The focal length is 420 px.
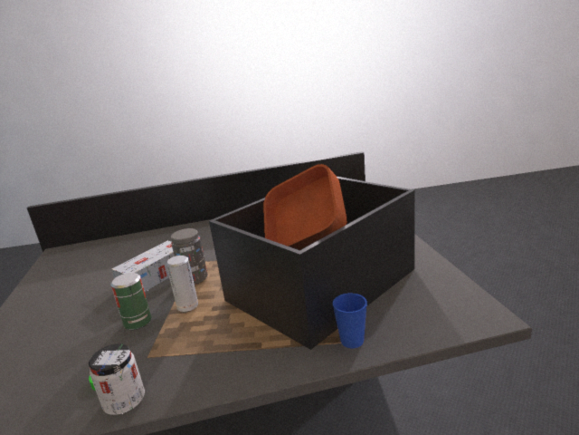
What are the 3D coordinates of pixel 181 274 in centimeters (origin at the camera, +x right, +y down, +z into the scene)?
(-25.6, 13.4, 100.3)

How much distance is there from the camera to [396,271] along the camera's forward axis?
1049 millimetres

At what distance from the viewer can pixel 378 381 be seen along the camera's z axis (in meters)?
1.961

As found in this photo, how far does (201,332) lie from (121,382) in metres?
0.243

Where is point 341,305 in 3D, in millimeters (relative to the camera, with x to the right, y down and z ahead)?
(107, 182, 874)

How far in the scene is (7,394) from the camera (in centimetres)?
84.5

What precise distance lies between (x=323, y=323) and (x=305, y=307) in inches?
3.02

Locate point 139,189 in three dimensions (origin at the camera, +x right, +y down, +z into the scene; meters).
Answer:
(-0.538, -0.099, 1.523)

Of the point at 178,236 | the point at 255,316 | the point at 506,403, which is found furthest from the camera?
the point at 506,403

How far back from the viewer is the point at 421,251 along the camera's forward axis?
1200 millimetres

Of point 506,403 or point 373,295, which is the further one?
point 506,403

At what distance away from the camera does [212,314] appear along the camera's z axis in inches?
40.37

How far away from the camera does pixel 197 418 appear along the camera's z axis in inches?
29.98

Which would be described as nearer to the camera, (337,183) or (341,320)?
(341,320)

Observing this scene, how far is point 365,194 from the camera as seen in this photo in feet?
3.715

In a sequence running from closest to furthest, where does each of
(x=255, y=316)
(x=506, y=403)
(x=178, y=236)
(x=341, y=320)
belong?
(x=341, y=320) < (x=255, y=316) < (x=178, y=236) < (x=506, y=403)

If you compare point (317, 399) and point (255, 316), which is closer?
point (255, 316)

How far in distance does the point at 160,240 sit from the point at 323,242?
0.836 metres

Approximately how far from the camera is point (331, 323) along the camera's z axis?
2.946ft

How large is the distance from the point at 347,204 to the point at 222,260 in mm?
397

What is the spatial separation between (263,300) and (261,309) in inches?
1.34

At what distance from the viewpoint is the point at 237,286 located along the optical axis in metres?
1.000

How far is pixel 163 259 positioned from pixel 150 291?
0.306ft
